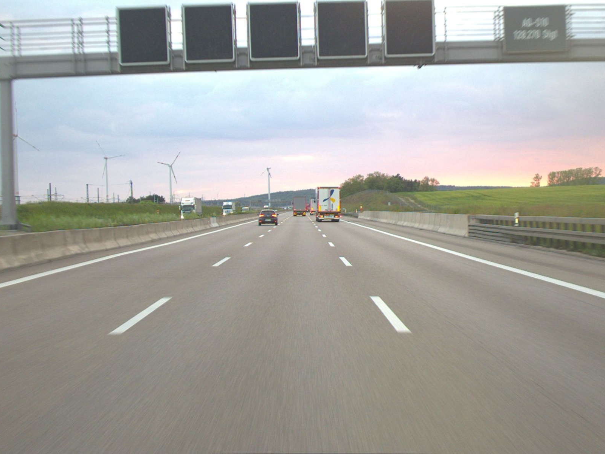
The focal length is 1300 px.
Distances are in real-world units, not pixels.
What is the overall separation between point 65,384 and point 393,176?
82.0ft

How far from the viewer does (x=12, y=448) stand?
878 cm

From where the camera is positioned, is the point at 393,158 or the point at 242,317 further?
the point at 393,158

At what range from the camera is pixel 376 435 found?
9.43 meters

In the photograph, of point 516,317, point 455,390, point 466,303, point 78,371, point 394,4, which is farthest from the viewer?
point 394,4

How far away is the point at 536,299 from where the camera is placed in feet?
77.3

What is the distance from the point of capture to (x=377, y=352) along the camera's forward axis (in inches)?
581

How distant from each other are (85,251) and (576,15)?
16.7 meters

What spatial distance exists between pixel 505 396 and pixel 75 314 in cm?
1041

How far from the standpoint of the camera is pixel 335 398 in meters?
11.3

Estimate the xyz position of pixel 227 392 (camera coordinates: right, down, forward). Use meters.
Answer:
(-0.66, 1.45, 11.47)

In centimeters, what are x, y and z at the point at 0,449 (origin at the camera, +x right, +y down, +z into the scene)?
(-202, 148, 871)

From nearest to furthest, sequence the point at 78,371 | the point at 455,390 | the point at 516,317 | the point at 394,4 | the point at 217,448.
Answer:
the point at 217,448 → the point at 455,390 → the point at 78,371 → the point at 516,317 → the point at 394,4

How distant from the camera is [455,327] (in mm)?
17943

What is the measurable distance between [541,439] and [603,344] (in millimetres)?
6773

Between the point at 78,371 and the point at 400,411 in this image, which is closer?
the point at 400,411

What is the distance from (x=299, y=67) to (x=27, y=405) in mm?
26215

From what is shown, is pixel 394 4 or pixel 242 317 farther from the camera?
pixel 394 4

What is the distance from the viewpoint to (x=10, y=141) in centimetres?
3648

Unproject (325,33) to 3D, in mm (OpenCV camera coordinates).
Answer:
(628, -5291, 35736)

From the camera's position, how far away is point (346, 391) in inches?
456

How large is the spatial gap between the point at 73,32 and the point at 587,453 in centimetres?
3070

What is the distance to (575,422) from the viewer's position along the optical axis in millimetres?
9919
